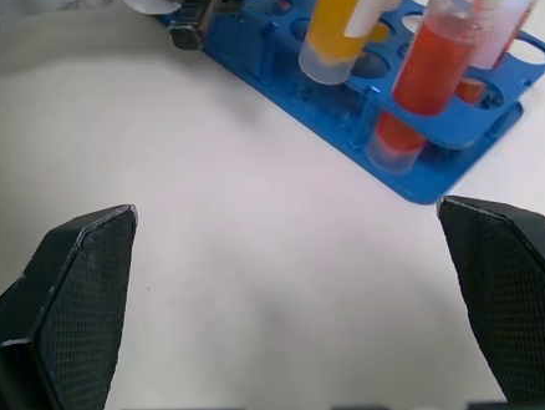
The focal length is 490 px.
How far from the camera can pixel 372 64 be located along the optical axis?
266 millimetres

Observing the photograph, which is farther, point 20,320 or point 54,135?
point 54,135

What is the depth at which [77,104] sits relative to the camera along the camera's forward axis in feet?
0.881

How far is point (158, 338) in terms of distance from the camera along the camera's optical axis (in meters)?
0.195

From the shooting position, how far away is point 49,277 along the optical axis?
0.218ft

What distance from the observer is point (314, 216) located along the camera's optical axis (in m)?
0.248

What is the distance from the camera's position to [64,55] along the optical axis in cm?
29.2

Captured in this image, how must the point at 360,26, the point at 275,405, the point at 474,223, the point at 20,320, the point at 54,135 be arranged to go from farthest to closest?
the point at 54,135 > the point at 360,26 > the point at 275,405 > the point at 474,223 > the point at 20,320

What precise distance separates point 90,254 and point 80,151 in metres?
0.188

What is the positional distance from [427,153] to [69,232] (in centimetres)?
23.8

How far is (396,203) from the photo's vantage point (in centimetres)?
26.3

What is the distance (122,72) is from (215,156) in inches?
3.35

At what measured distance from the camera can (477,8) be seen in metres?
0.194

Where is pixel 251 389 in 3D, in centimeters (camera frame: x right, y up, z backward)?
(-0.8, -7.1, -18.9)

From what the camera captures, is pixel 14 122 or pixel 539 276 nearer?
pixel 539 276

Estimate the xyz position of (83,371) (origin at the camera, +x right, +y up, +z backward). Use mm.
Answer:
(-28, -25, -72)

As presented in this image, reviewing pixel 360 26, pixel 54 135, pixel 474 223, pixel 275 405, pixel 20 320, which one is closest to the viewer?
pixel 20 320

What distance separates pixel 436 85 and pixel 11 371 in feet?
0.689

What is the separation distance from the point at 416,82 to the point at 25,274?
200mm

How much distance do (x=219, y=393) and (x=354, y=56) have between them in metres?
0.161

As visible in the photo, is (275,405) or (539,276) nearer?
(539,276)

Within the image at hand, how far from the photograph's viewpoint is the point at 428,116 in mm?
238

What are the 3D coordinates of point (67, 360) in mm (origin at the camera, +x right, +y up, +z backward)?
(-28, -22, -67)
